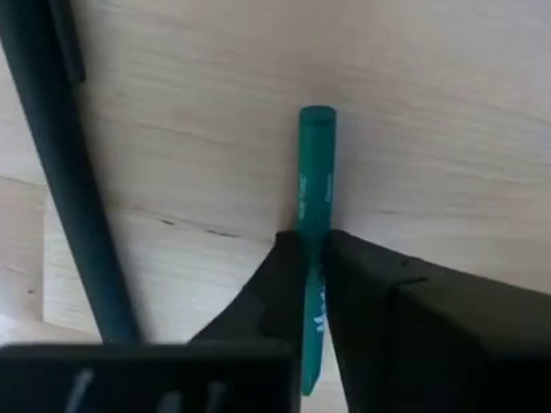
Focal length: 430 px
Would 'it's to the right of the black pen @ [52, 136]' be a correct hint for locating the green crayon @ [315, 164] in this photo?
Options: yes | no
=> yes
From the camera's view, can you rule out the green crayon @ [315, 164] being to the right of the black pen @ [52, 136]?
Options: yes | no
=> no
